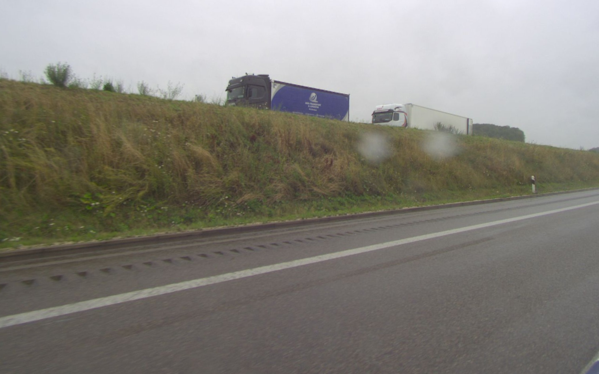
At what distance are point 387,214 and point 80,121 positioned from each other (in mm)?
9944

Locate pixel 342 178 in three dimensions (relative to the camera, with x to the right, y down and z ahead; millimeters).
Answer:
(1831, -339, 16608)

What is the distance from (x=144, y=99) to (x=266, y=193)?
692cm

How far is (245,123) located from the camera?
16.8 meters

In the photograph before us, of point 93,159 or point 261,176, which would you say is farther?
point 261,176

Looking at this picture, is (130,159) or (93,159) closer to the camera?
(93,159)

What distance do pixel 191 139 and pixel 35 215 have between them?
5.37 meters

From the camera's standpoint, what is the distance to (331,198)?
50.2 feet

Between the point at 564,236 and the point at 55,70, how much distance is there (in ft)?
53.7

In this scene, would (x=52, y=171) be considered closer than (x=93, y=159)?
Yes

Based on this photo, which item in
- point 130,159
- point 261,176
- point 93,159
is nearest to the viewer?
point 93,159

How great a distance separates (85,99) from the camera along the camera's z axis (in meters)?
12.6

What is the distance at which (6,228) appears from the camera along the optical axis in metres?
8.45

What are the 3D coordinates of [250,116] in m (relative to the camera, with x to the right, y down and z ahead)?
(-2.25, -3.11, 17.82)

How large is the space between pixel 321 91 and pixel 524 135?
91.3ft

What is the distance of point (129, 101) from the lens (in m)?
15.1

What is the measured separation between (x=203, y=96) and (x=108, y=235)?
12450 mm

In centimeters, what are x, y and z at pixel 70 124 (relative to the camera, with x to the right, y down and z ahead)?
(-656, -173, 1108)

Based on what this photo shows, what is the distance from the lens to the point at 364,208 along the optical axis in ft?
43.5

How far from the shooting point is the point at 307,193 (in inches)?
575

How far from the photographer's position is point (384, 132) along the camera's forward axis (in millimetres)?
24409

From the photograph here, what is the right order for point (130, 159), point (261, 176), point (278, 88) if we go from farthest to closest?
1. point (278, 88)
2. point (261, 176)
3. point (130, 159)

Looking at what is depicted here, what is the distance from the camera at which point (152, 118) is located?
14064mm
